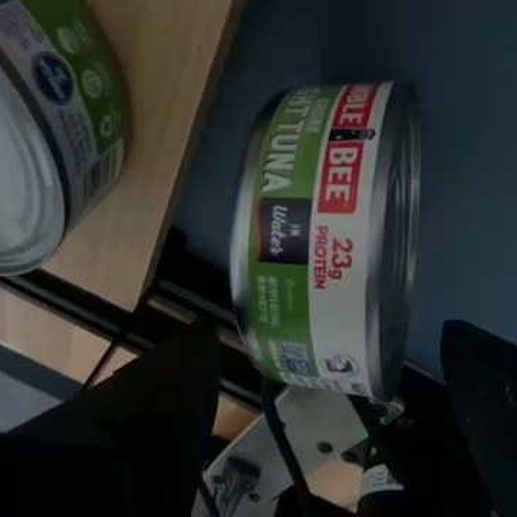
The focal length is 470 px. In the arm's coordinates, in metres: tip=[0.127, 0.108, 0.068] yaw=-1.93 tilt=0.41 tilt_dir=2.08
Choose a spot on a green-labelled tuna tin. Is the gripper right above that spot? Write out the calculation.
Green-labelled tuna tin: pixel (323, 229)
Spot straight below the gripper: (340, 343)
Gap right in the picture ≈ -0.006 m
Gap up in the picture ≈ 0.029 m
Picture right, in the arm's axes = (cos(yaw), sin(yaw)) = (cos(-1.93), sin(-1.93)) = (-0.352, -0.936)
Picture up, in the arm's axes = (-sin(yaw), cos(yaw)) = (0.936, -0.352)
Move = gap right * picture right + gap up * picture up = -0.006 * (-0.352, -0.936) + 0.029 * (0.936, -0.352) = (0.029, -0.005) m
New position = tip + move = (0.127, 0.108) + (0.029, -0.005) = (0.156, 0.103) m
Distance to move = sqrt(0.029^2 + (-0.005)^2) = 0.029 m
Lined up (within 0.02 m)? 0.029 >= 0.02, so no
